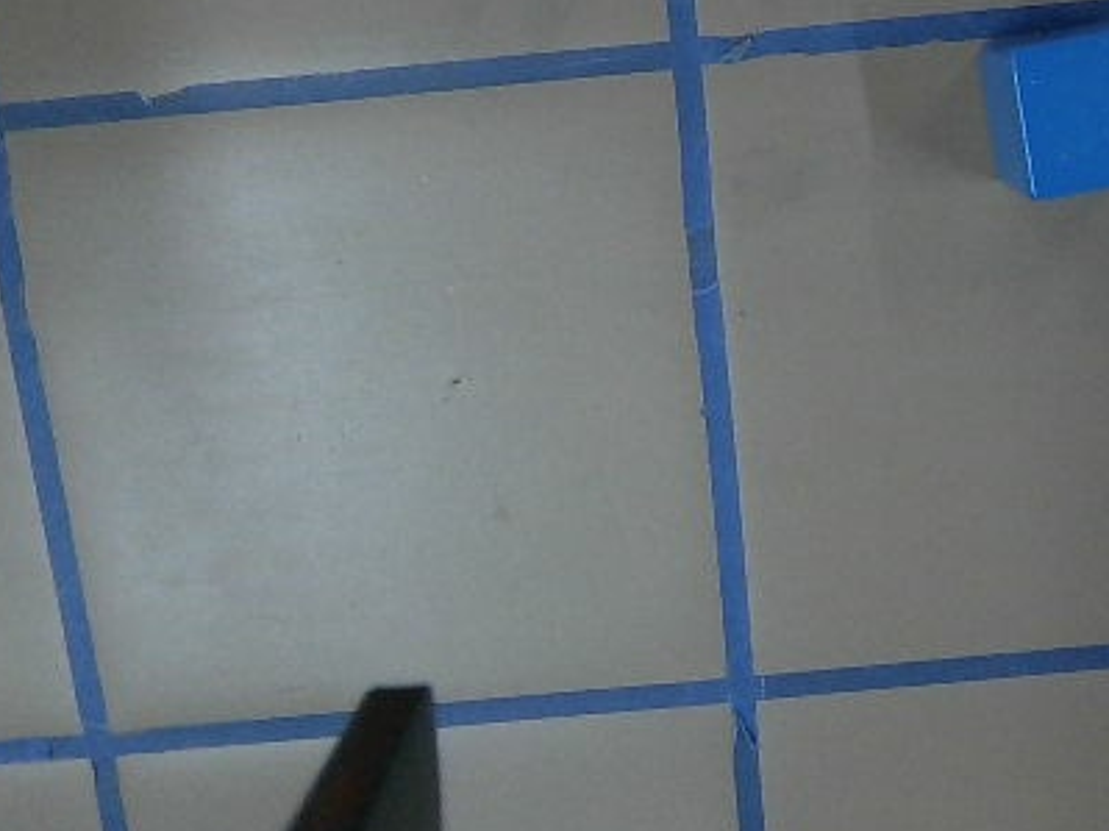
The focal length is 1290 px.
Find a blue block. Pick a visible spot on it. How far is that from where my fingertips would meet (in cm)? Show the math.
Where the fingertips would meet: at (820, 707), depth ≈ 16.0 cm
Blue block: at (1082, 104), depth ≈ 40.3 cm
Forward = object depth - fingertip depth = 40.3 - 16.0 = 24.3 cm
Right of the fingertips ≈ 9.9 cm
Down from the fingertips ≈ -10.1 cm
Total distance = √(forward² + right² + down²) = √(24.3² + 9.9² + (-10.1)²) = 28.1 cm
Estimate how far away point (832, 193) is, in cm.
45.8
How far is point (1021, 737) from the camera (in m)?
0.49
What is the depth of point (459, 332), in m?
0.47
